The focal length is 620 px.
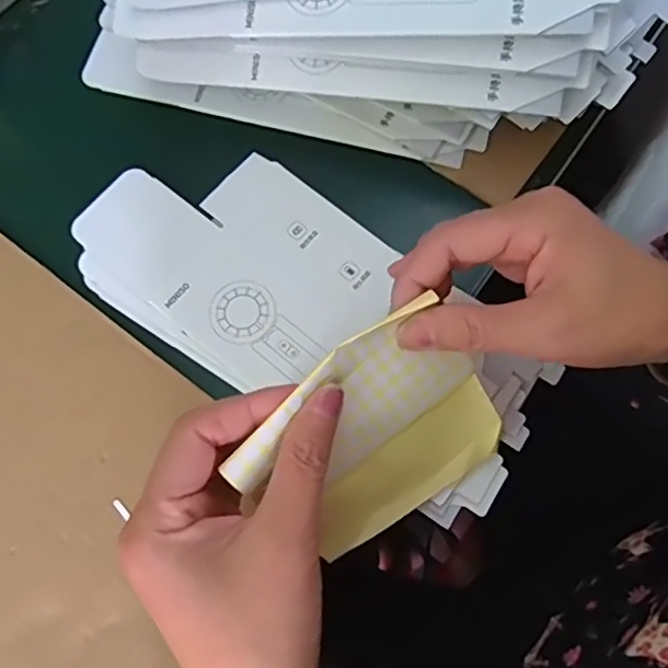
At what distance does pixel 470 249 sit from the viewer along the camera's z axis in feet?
0.86

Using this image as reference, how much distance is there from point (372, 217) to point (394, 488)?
13.55 inches

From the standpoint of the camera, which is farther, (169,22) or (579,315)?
(169,22)

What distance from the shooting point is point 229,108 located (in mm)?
419

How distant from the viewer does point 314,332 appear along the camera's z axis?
14.57 inches

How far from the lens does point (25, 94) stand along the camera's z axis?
438 mm

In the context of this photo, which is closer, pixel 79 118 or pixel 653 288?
pixel 653 288

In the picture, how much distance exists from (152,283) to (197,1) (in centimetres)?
16.3

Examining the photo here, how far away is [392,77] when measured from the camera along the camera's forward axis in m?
0.36

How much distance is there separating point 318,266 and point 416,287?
122 millimetres

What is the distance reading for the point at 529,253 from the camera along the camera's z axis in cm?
25.8

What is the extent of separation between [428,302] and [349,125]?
18.7cm

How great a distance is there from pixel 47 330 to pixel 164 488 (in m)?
0.19

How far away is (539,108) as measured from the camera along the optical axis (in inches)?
13.48

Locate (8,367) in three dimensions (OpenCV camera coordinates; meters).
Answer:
(-0.194, 0.019, 0.385)

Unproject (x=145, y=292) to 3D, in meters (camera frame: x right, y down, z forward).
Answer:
(-0.114, -0.025, 0.384)

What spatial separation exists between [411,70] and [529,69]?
6.9 centimetres

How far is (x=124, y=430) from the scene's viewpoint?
0.37 meters

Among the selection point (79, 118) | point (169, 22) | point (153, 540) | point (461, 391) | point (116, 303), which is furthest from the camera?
point (79, 118)

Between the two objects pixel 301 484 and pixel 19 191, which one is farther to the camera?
pixel 19 191

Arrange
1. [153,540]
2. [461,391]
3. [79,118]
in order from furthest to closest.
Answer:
1. [79,118]
2. [461,391]
3. [153,540]

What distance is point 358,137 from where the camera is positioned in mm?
404

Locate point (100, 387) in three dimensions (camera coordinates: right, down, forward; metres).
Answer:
(-0.137, 0.031, 0.377)
